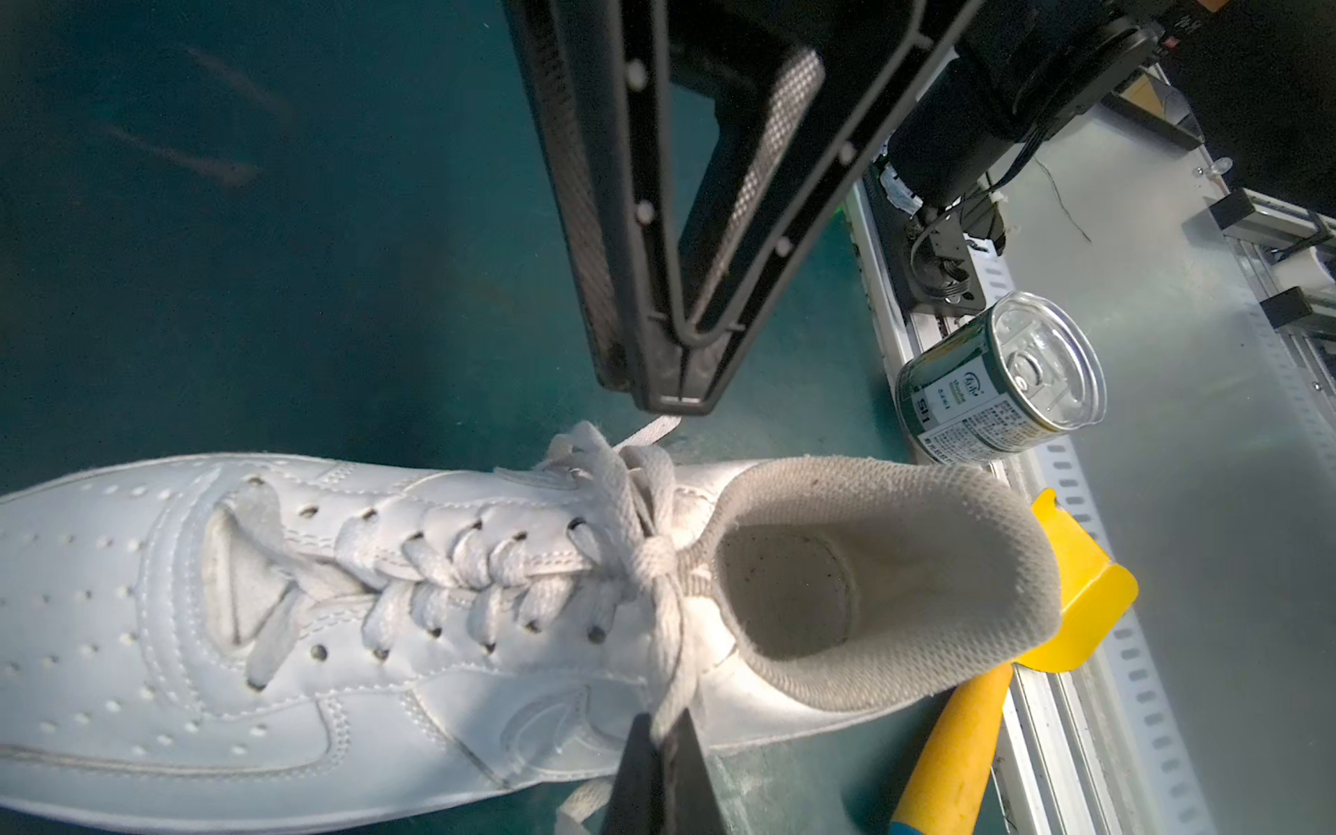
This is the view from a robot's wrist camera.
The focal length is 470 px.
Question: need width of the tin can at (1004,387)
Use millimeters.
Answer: 66 millimeters.

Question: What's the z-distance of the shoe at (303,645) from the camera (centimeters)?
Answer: 10.2 centimeters.

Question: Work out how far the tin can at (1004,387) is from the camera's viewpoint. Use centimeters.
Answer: 22.3 centimeters.

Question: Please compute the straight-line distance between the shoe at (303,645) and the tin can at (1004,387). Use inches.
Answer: 10.9 inches.

